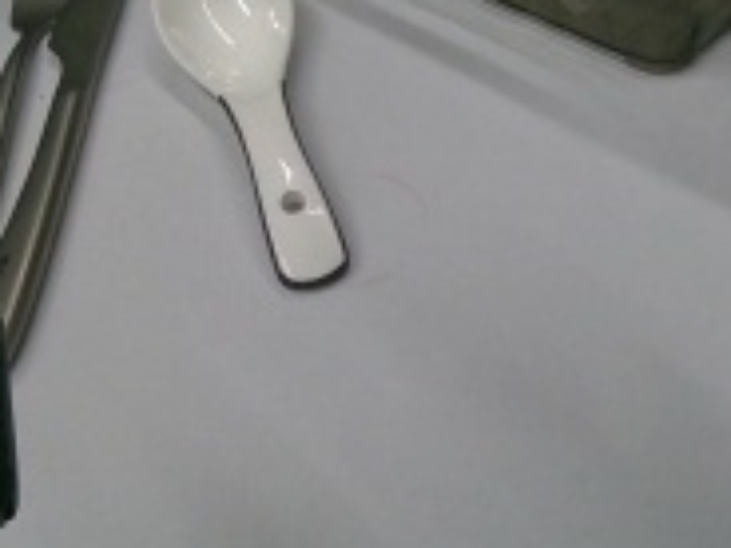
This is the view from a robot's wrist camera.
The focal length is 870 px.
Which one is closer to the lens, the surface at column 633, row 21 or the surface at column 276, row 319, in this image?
the surface at column 276, row 319
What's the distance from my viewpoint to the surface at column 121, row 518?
169 mm
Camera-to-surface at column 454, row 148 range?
228 mm
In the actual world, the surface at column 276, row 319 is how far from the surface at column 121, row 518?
55 mm
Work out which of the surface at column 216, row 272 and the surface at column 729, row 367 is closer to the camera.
the surface at column 729, row 367
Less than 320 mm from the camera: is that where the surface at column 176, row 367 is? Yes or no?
yes
